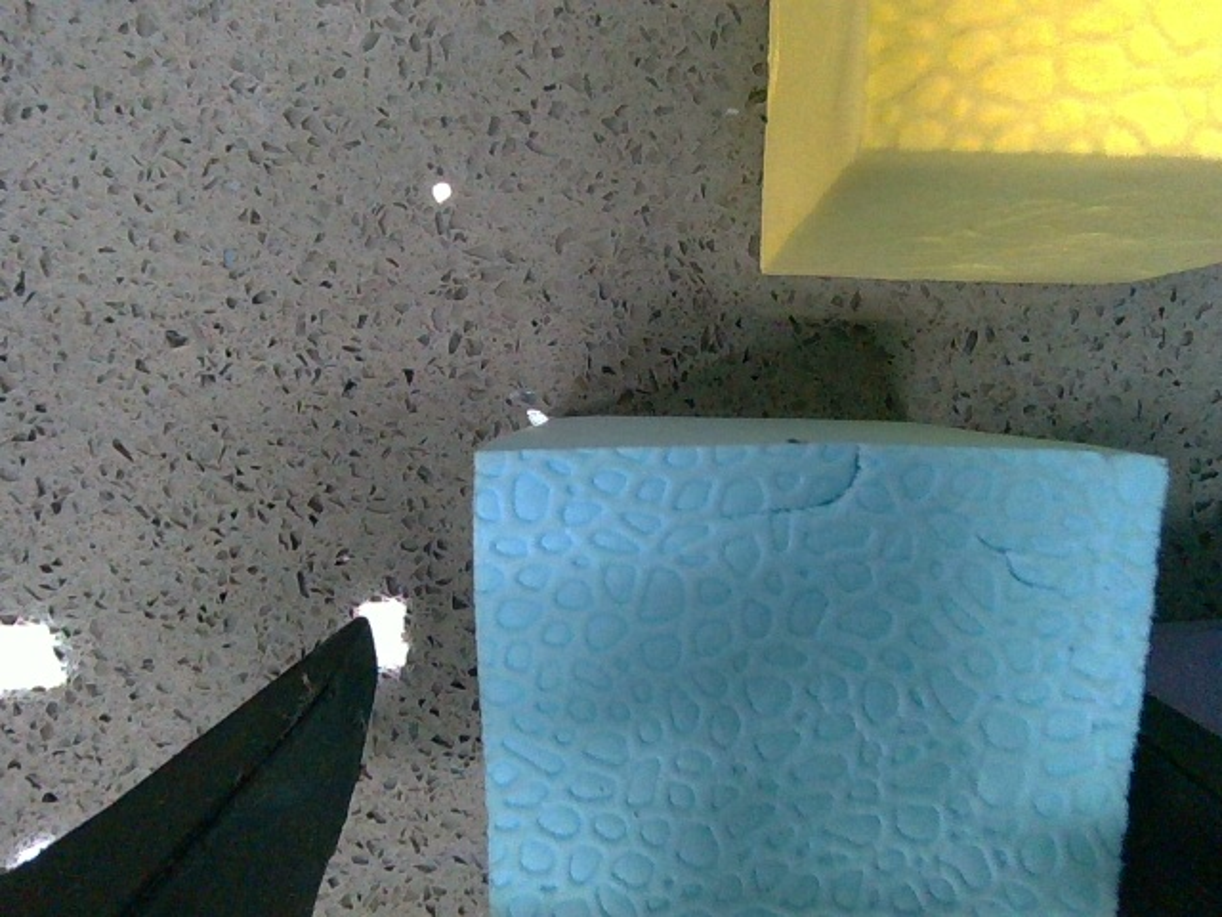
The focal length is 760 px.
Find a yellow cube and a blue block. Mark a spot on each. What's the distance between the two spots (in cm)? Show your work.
Yellow cube: pixel (957, 138), depth ≈ 6.0 cm
Blue block: pixel (812, 667), depth ≈ 6.7 cm
Difference in the image plane ≈ 4.5 cm
Depth difference = 6.7 − 6.0 = 0.7 cm
Total distance = √(difference in the image plane² + depth difference²) = √(4.5² + 0.7²) = 4.6 cm
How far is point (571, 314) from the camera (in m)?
0.123
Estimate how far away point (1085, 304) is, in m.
0.119
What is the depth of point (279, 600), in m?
0.129
